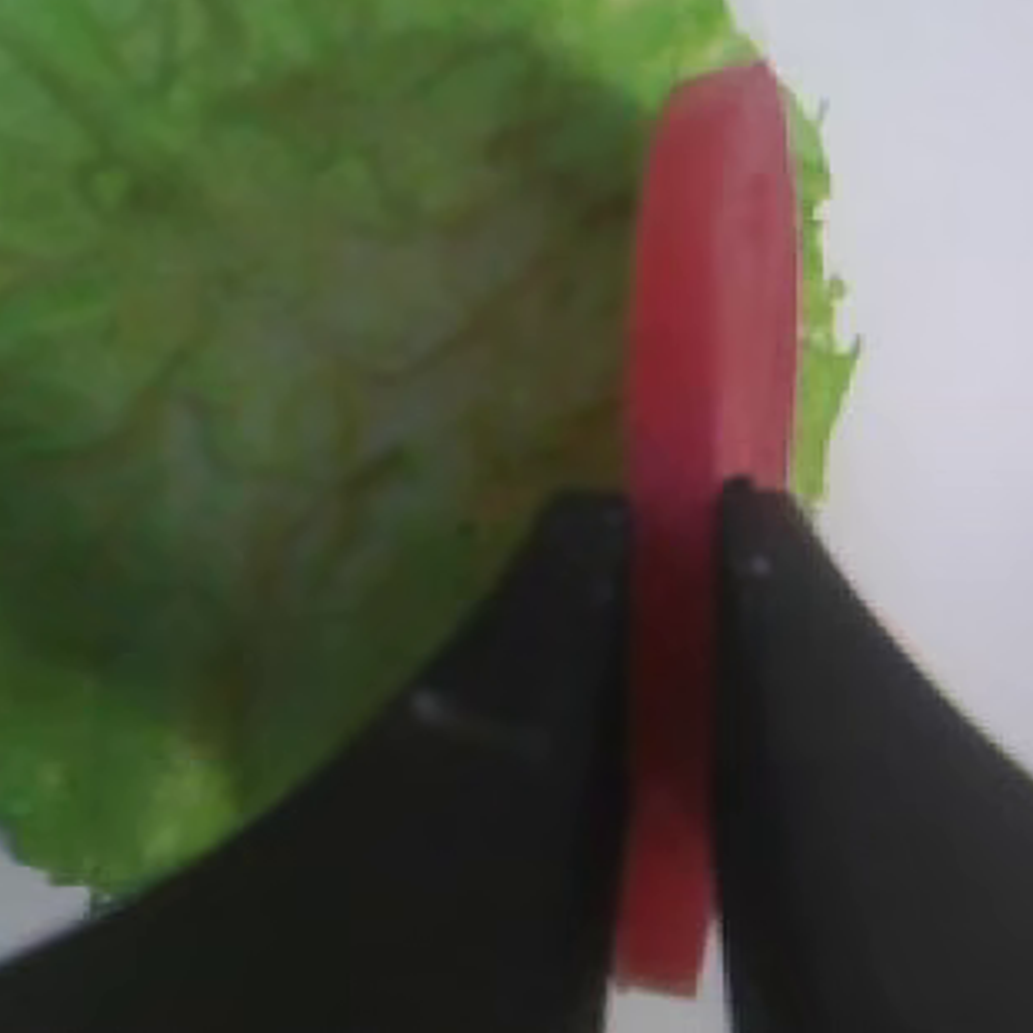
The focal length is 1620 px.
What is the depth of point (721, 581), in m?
0.104
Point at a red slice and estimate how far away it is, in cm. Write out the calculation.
Location: (711, 358)
Endpoints: (667, 991), (733, 70)
Span in the image = sqrt((733 - 667)^2 + (991 - 70)^2) = 923 px
Actual span ≈ 7.4 cm
Distance from the camera = focal length * actual span / span in the image = 1620 * 7.4 / 923 = 13.0 cm
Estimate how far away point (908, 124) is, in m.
0.218
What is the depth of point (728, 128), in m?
0.131
